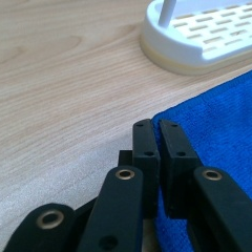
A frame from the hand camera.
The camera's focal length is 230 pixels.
> Compute the norm of the vector from the surface at (152,243) to the surface at (11,182).
(1) 0.039 m (2) 0.069 m
(2)
> Compute the norm of the vector from the surface at (109,131) to the surface at (125,193).
(1) 0.071 m (2) 0.104 m
(1)
> Compute the norm of the vector from the surface at (15,32) to the surface at (91,32).
(1) 0.034 m (2) 0.021 m (3) 0.056 m
(3)
> Of the surface at (39,83) and the surface at (152,243), which has the smaller depth?
(1) the surface at (152,243) (2) the surface at (39,83)
(1)
